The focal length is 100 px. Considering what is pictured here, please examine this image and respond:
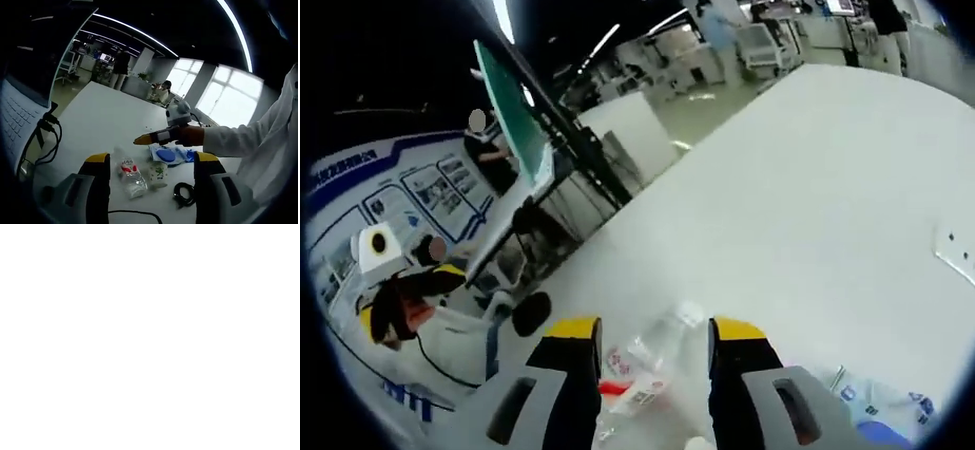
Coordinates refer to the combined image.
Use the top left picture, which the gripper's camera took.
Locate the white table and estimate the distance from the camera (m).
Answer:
(102, 116), 0.463 m

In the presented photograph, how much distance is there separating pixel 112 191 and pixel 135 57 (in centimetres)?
636.0

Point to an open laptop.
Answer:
[16, 114]

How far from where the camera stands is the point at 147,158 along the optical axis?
14.68 inches

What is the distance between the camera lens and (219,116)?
224.4 cm

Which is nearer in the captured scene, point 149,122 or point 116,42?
point 149,122

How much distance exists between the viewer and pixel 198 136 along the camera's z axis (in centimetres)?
27.0

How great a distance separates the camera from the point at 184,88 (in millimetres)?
3612

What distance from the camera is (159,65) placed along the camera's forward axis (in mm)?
5618

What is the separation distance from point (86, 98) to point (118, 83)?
229.8 centimetres

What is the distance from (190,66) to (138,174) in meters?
4.341

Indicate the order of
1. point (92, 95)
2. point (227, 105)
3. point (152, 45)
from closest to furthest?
point (92, 95)
point (227, 105)
point (152, 45)

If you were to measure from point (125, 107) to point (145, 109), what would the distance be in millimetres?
234

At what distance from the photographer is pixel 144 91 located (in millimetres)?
1770

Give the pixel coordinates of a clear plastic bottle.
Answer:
(130, 175)

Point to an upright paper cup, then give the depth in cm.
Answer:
(158, 174), 25.6 cm

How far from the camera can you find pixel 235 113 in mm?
1870

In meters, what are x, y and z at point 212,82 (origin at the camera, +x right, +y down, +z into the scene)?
(1.960, -0.922, 2.659)

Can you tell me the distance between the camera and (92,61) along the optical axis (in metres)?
3.767

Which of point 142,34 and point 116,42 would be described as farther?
point 116,42

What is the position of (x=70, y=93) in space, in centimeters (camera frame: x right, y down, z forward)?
(-193.8, -41.1, 172.0)

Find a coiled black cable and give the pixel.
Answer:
[183, 194]
